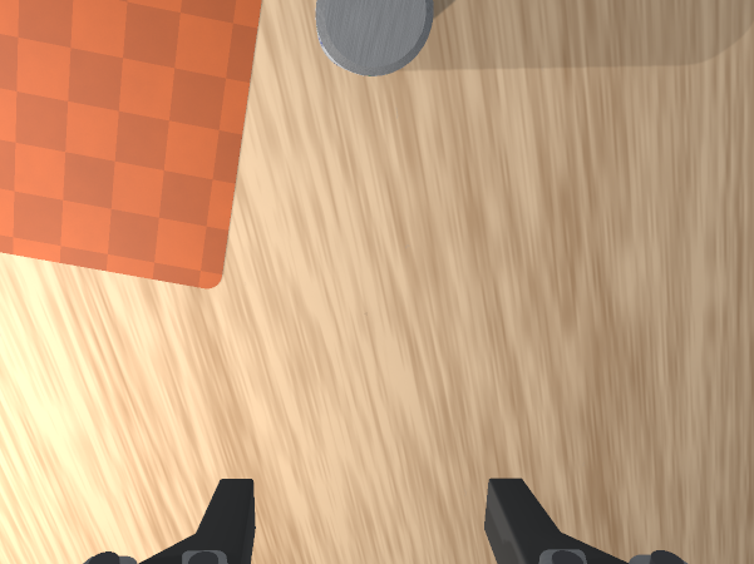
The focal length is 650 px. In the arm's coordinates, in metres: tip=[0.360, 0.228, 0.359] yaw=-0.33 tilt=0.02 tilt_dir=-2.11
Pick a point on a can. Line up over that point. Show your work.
Can: at (373, 33)
Going straight down, the gripper lands at: (334, 184)
Gap right in the picture ≈ 0.014 m
Gap up in the picture ≈ 0.092 m
Picture right, in the arm's axes = (cos(yaw), sin(yaw)) = (cos(-0.33), sin(-0.33)) = (0.946, -0.324)
Picture up, in the arm's axes = (-sin(yaw), cos(yaw)) = (0.324, 0.946)
Move = gap right × picture right + gap up × picture up = 0.014 × (0.946, -0.324) + 0.092 × (0.324, 0.946) = (0.043, 0.082) m
Target = tip + move = (0.360, 0.228) + (0.043, 0.082) = (0.403, 0.310) m
Distance to move = √(0.043² + 0.082²) = 0.093 m
Lined up already (within 0.02 m)? 0.093 ≥ 0.02, so no
